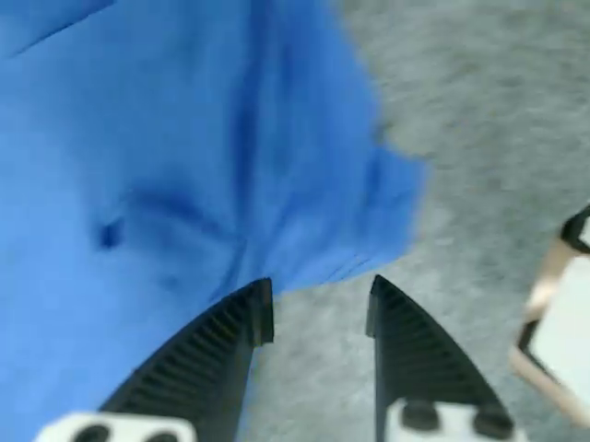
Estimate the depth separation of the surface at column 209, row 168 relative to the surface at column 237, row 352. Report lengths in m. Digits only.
0.071

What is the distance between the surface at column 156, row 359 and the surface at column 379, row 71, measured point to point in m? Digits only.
0.133

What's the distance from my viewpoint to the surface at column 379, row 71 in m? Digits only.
0.166

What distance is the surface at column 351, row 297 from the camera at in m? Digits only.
0.190

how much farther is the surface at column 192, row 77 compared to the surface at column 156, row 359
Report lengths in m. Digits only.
0.071

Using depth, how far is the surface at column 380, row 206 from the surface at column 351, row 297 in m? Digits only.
0.044

